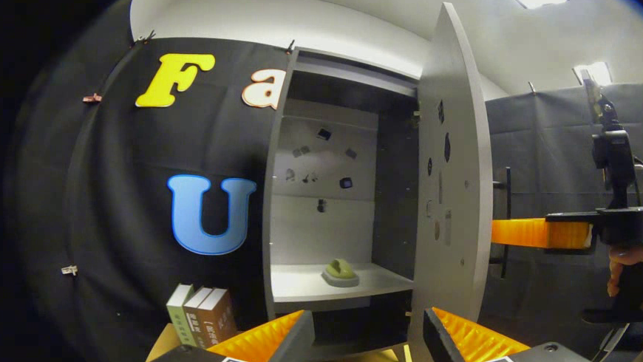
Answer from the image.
Operator: Tell me the distance from the camera to the point at (x=168, y=215).
Robot: About 74.2 cm
Operator: Tell me the distance from the camera to the cabinet at (x=281, y=176).
Robot: About 77.0 cm
Operator: Tell me the distance from the camera to the point at (x=419, y=339).
Robot: About 36.7 cm
Operator: Tell me the distance from the camera to the point at (x=472, y=356).
Robot: About 5.8 cm
